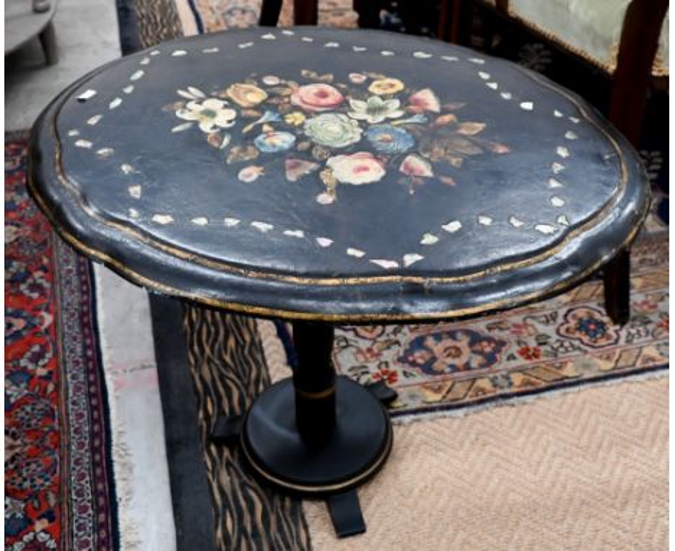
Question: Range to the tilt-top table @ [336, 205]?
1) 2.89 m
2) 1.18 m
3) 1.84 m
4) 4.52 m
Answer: 3

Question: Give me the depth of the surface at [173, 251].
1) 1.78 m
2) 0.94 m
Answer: 1

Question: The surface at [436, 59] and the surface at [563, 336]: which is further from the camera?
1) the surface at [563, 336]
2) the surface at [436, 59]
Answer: 1

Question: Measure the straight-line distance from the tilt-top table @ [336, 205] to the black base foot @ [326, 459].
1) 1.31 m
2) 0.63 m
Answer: 2

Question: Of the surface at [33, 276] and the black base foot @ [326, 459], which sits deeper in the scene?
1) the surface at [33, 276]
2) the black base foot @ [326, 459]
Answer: 1

